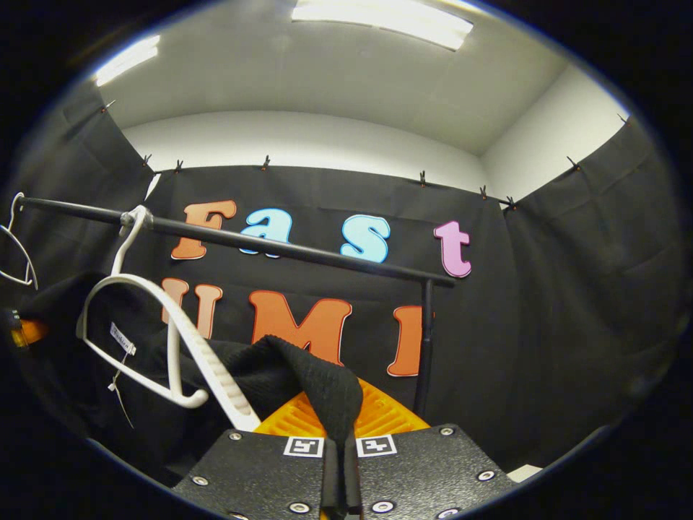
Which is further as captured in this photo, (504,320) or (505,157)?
(505,157)

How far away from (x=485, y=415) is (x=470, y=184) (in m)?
1.860

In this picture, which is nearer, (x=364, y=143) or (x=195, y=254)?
(x=195, y=254)

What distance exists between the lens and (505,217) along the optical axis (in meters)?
1.130

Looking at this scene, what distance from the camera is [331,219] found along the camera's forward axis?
37.98 inches

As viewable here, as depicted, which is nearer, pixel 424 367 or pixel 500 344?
pixel 424 367

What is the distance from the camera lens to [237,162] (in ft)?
4.043

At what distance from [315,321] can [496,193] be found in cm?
206.5

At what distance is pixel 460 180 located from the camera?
1.654 metres

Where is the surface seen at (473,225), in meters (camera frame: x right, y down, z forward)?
(0.633, -0.195, 1.009)

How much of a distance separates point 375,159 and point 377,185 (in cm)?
71.6

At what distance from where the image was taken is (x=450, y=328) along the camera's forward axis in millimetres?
827

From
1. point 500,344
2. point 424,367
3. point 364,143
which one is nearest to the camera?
point 424,367

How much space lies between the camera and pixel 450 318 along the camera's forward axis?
33.09 inches

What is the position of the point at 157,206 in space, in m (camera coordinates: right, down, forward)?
(-1.033, -0.344, 0.924)

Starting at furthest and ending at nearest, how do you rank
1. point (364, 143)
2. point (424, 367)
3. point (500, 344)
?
point (364, 143), point (500, 344), point (424, 367)

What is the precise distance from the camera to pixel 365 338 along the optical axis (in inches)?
31.56

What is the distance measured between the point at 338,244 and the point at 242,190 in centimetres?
57.8

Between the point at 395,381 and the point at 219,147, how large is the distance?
184.9 centimetres

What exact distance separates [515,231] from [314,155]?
4.547 ft

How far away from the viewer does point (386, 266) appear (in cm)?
30.7

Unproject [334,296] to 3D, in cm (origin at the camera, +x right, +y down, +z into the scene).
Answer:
(-4.4, 15.6, 85.5)

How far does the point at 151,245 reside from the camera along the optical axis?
86.6 centimetres
